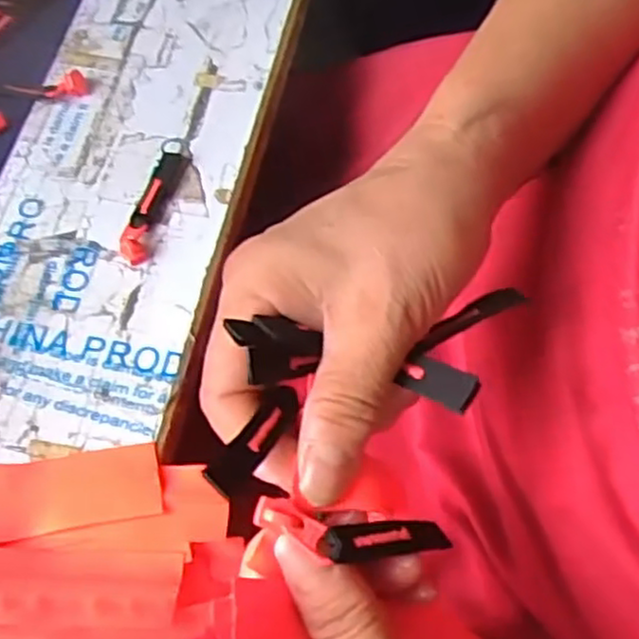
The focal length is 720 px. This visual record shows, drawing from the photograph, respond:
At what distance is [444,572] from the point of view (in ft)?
1.052

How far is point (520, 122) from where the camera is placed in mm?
250

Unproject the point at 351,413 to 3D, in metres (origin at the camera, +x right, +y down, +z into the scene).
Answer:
(0.010, 0.029, 0.219)

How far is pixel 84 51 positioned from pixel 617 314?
1.081ft

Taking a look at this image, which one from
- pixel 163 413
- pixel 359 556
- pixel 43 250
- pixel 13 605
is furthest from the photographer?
pixel 43 250

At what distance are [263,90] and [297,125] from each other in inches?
2.63

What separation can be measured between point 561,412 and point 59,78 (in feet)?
1.067

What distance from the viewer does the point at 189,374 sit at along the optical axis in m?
0.338

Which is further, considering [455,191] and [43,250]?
[43,250]

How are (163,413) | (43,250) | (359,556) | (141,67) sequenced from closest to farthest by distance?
(359,556) → (163,413) → (43,250) → (141,67)

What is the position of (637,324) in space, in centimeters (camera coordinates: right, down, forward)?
(10.8, 0.2, 24.4)

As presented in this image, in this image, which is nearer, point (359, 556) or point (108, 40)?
point (359, 556)

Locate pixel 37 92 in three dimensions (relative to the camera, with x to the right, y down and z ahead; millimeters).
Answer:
(-156, -125, 401)

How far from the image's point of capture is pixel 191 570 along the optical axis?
0.979 ft

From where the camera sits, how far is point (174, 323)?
346 millimetres

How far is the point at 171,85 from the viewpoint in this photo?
40.8cm

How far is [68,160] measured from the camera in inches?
15.27

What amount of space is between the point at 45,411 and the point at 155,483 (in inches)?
2.51

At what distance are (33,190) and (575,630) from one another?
0.330 metres

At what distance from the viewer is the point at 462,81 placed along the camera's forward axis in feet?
0.846

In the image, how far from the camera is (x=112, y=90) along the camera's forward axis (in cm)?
40.7

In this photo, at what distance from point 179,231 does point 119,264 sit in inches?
1.33

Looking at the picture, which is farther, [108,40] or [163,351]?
[108,40]
